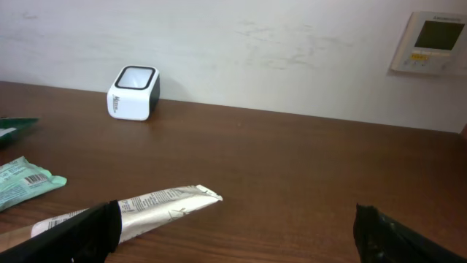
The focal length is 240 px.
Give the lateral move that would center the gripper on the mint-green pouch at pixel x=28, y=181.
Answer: left by 26.2 centimetres
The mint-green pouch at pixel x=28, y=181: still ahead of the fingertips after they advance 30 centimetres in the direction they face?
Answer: no
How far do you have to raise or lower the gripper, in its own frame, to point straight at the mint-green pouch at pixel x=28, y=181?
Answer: down by 11.3 centimetres
